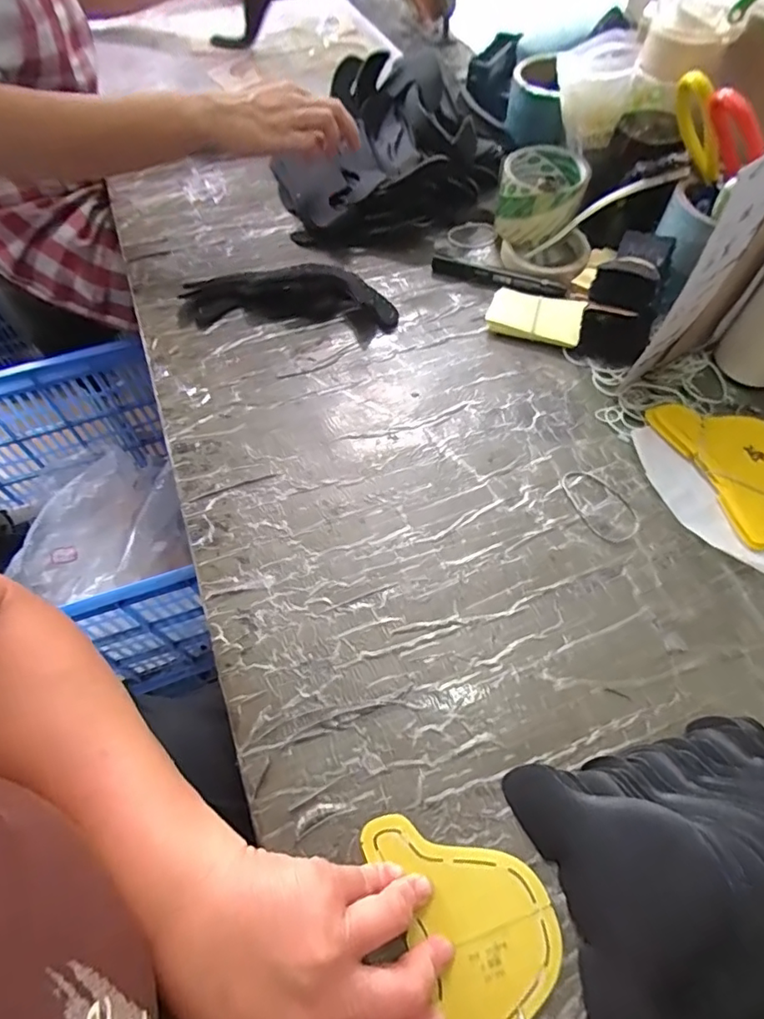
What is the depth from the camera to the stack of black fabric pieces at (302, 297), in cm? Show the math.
Edges: (178, 296), (390, 302)
Real size parallel to the image plane ≈ 21.8 cm
Apparent size = √((390 - 178)² + (302 - 296)²) = 212 px
Focal length ≈ 540 px
Depth = focal length × real size / apparent size = 540 × 21.8 / 212 = 55.5 cm
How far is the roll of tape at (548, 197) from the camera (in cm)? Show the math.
Edges: (533, 145), (533, 249)
Real size parallel to the image plane ≈ 11.3 cm
Apparent size = 249 - 145 = 104 px
Depth = focal length × real size / apparent size = 540 × 11.3 / 104 = 58.7 cm
